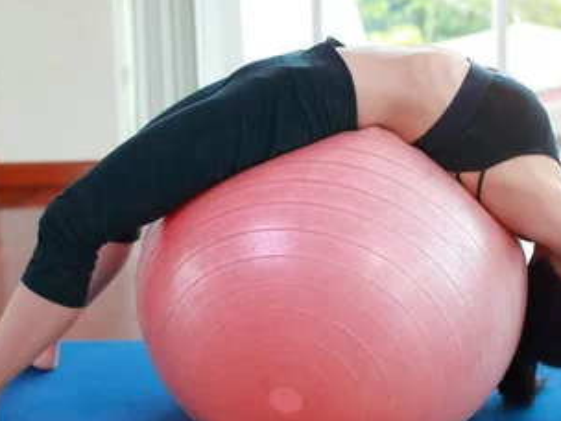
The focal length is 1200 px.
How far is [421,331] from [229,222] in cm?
39

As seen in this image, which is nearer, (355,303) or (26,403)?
(355,303)

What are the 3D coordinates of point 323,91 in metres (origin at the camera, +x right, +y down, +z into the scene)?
(0.08, -0.22, 2.25)

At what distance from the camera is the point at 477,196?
89.4 inches

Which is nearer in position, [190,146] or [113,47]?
[190,146]

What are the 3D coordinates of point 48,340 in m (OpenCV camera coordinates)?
(-0.45, 0.25, 2.33)

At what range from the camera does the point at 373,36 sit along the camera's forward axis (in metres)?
5.88

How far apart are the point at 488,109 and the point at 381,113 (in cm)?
20

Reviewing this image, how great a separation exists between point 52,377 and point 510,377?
1.05 m

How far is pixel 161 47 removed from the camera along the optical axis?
5442mm

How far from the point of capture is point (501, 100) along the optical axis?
2277 mm

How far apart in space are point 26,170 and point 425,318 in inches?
147

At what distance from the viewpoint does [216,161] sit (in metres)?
2.21

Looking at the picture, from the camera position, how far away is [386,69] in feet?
7.52

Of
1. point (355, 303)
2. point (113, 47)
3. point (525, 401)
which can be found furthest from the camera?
point (113, 47)

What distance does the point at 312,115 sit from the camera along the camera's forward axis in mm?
2240

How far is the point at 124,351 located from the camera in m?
3.00

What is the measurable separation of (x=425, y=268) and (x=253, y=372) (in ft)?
1.17

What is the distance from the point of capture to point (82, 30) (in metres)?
5.41

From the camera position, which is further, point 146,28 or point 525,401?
point 146,28

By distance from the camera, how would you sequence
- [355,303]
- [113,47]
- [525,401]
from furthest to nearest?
1. [113,47]
2. [525,401]
3. [355,303]

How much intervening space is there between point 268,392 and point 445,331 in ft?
1.10

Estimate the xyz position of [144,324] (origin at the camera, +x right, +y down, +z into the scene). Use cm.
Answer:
(-26, 22, 233)
